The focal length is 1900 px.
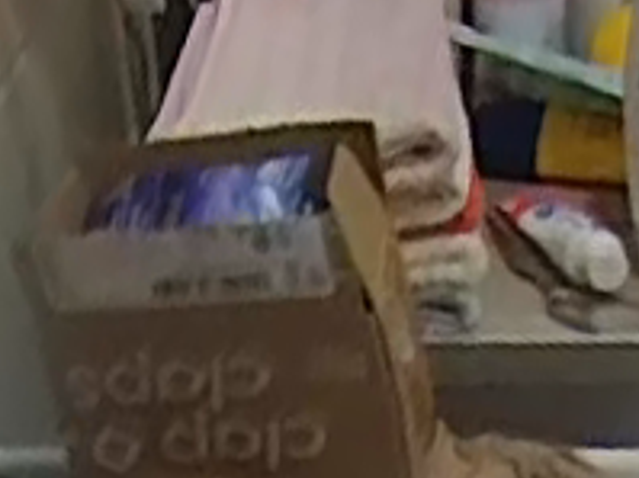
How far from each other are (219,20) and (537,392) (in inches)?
12.71

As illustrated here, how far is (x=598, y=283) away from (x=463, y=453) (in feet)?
0.604

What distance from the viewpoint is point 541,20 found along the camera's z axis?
117.4 centimetres

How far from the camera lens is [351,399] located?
800 millimetres

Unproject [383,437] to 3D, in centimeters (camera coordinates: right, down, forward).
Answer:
(2.8, 8.5, 81.3)

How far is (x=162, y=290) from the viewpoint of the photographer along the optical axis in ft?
2.589

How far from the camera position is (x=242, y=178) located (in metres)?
0.837

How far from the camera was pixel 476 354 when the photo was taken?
3.252 feet

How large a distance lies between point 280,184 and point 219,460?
124 millimetres

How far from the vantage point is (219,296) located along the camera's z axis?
2.575ft

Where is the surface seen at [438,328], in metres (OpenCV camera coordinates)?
(0.062, 0.047, 1.003)

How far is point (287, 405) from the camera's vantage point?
80.3cm

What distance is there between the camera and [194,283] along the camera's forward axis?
2.573 ft

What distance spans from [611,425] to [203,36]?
0.337 metres

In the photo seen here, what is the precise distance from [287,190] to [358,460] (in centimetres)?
12.2

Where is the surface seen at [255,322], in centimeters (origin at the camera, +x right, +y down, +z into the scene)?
(-2.7, 3.5, 78.8)

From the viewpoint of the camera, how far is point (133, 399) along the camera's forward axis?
0.820 m
